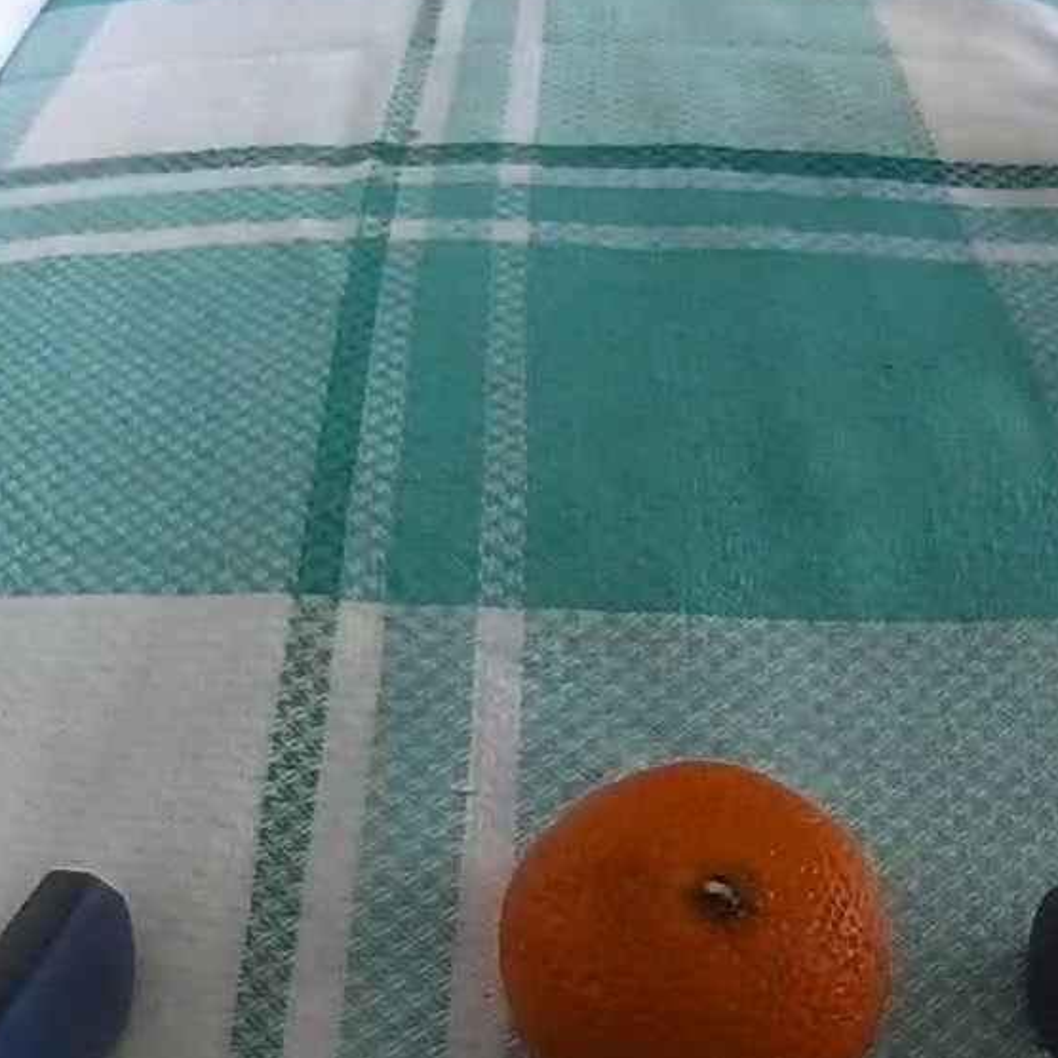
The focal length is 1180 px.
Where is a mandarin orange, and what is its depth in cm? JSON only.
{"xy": [695, 954], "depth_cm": 8.9}
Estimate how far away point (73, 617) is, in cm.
13.7
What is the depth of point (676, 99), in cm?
20.7
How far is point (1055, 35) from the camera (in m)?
0.230
